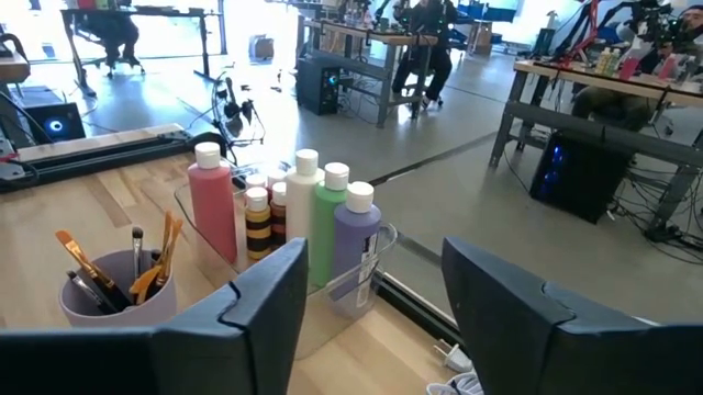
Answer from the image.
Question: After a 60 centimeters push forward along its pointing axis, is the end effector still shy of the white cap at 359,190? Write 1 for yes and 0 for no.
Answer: 0

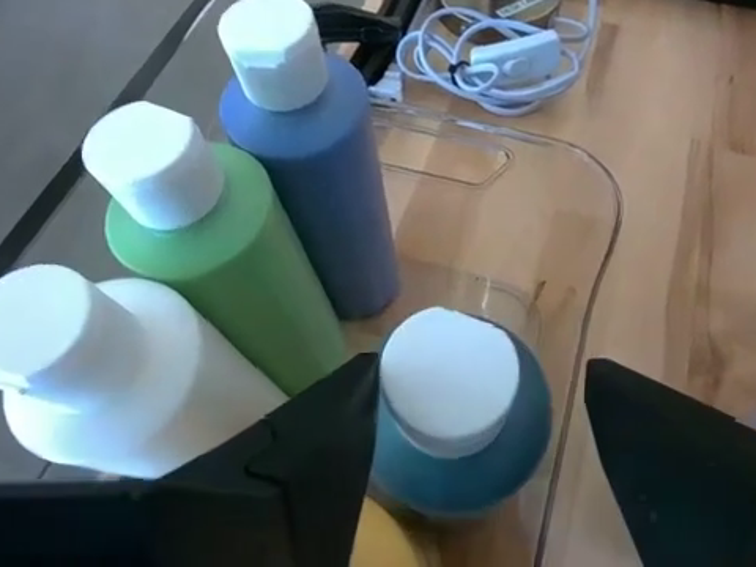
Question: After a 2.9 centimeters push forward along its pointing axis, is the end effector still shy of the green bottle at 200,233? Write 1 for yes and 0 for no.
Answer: 1

